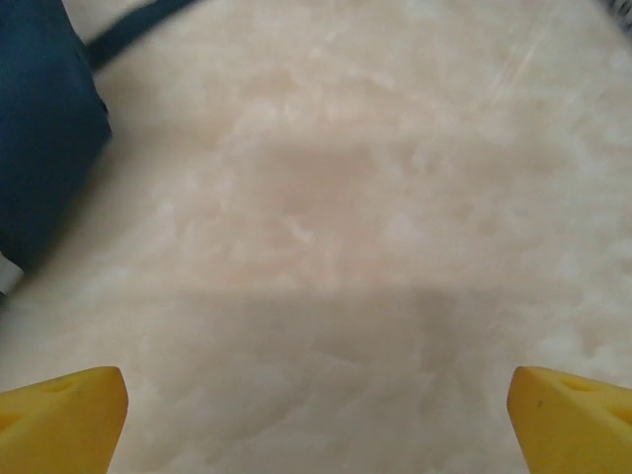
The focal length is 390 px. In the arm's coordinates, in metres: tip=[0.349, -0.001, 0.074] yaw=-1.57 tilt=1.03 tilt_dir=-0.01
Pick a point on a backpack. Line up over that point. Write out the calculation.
Backpack: pixel (44, 128)
Spot straight below the gripper: (313, 425)
Gap right in the picture ≈ -0.106 m
Gap up in the picture ≈ 0.096 m
Picture right, in the arm's axes = (cos(yaw), sin(yaw)) = (cos(-1.57), sin(-1.57)) = (0.001, -1.000)
Picture up, in the arm's axes = (-sin(yaw), cos(yaw)) = (1.000, 0.001)
Move = gap right × picture right + gap up × picture up = -0.106 × (0.001, -1.000) + 0.096 × (1.000, 0.001) = (0.096, 0.106) m
Goal = tip + move = (0.349, -0.001) + (0.096, 0.106) = (0.445, 0.105) m
Length of the move = √(0.096² + 0.106²) = 0.143 m
Lined up before moving (within 0.02 m)? 0.143 ≥ 0.02, so no
